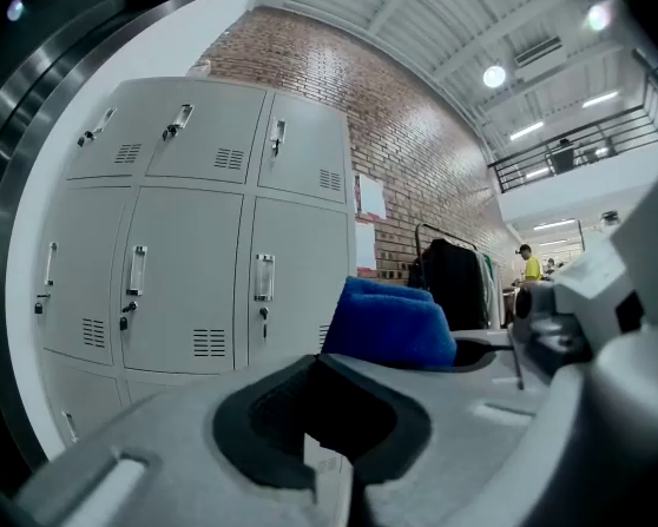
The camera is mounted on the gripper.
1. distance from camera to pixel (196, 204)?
13 in
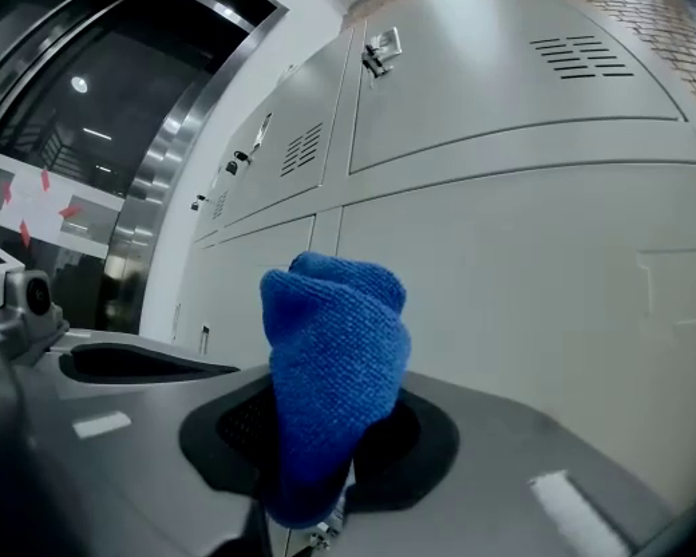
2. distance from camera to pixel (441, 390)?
3 in
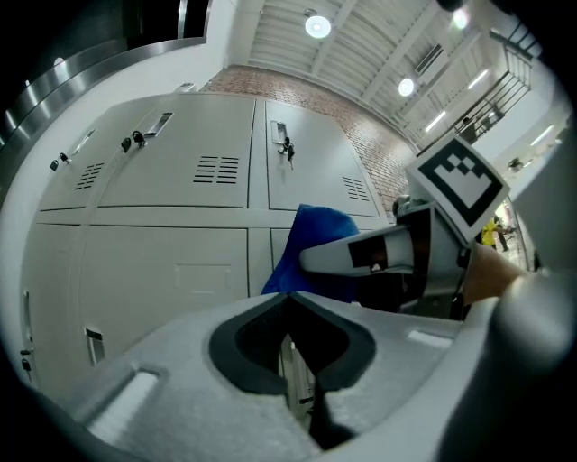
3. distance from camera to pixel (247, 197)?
8 in
